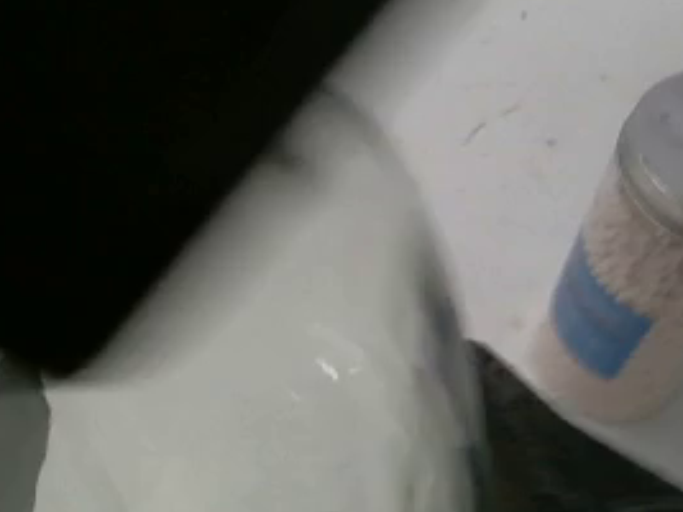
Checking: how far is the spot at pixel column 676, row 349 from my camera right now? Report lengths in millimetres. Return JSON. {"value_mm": 359}
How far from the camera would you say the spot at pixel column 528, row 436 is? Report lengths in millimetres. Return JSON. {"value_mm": 102}
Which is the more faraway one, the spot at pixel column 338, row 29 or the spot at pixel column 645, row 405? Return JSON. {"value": "spot at pixel column 645, row 405"}
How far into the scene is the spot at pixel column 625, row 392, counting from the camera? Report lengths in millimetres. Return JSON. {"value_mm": 391}
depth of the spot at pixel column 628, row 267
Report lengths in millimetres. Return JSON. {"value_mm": 331}
